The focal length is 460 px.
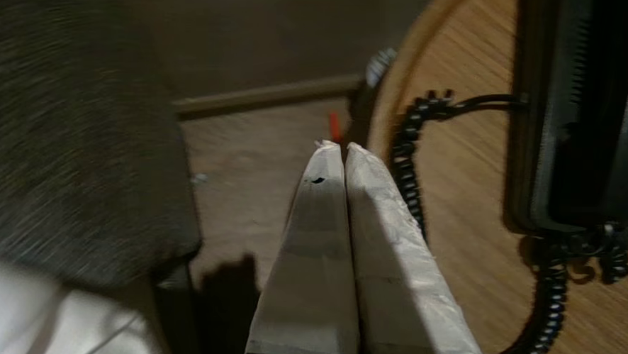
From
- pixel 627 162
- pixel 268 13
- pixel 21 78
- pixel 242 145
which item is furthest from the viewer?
pixel 242 145

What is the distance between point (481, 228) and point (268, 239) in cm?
58.9

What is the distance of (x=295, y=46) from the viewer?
0.662 m

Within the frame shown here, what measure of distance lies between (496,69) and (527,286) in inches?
5.70

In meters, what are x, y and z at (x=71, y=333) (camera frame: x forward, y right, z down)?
(0.195, -0.103, 0.067)

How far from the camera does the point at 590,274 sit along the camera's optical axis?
0.309 meters

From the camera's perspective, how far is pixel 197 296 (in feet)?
2.737

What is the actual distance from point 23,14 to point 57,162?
0.069m

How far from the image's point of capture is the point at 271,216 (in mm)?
855

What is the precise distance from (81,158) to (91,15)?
127 mm

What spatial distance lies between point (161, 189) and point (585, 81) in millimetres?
356

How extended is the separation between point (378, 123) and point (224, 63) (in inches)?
16.93

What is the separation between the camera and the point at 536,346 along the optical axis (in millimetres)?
282

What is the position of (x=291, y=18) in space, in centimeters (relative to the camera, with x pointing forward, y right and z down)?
(58.3, -2.7, -19.7)

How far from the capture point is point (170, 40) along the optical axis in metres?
0.572

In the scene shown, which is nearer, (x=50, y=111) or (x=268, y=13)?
(x=50, y=111)

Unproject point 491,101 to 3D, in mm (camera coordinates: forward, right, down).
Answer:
(304, 115, -49)

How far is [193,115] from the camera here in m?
0.843

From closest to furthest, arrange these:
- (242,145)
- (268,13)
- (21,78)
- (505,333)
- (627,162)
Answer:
1. (21,78)
2. (627,162)
3. (505,333)
4. (268,13)
5. (242,145)

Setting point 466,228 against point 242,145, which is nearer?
point 466,228

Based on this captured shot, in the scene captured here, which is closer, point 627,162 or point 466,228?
point 627,162

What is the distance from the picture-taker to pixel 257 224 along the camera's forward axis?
85.2 centimetres

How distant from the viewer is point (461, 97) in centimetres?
31.2
